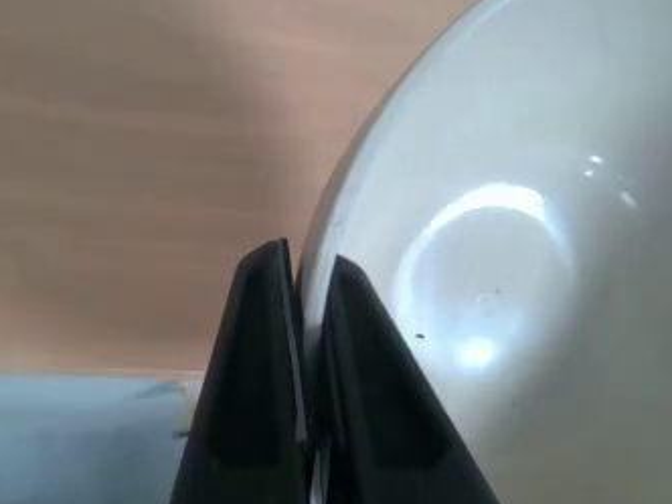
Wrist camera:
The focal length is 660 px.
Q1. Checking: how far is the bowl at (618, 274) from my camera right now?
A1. I'd estimate 0.170 metres.

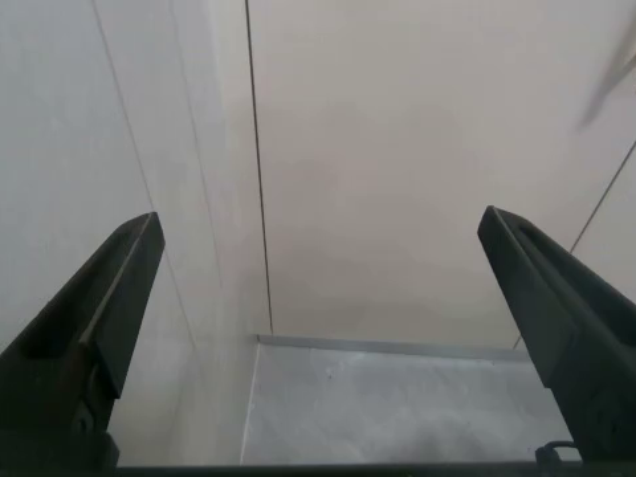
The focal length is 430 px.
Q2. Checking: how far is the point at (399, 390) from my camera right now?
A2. I'd estimate 0.751 metres.

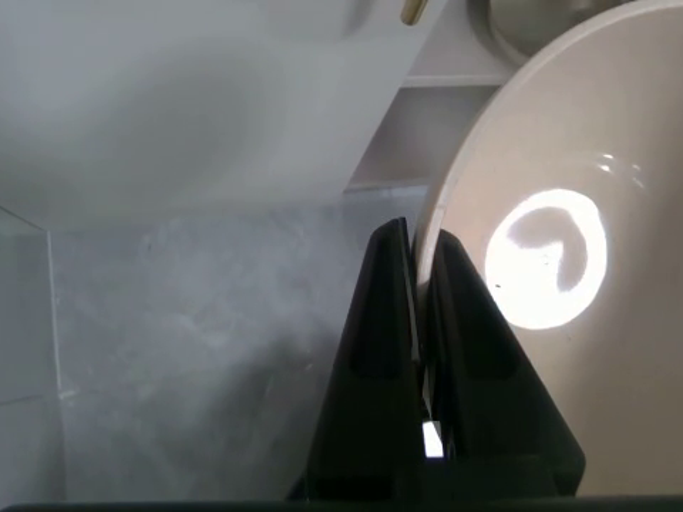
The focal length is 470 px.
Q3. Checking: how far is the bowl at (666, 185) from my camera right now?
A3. I'd estimate 0.144 metres.

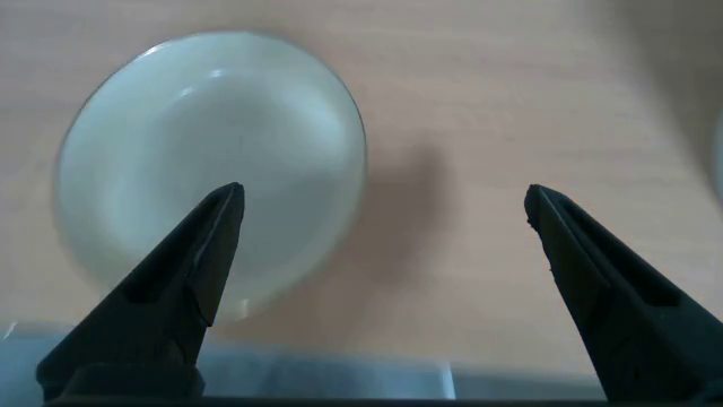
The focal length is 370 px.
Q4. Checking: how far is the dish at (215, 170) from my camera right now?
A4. I'd estimate 0.186 metres.

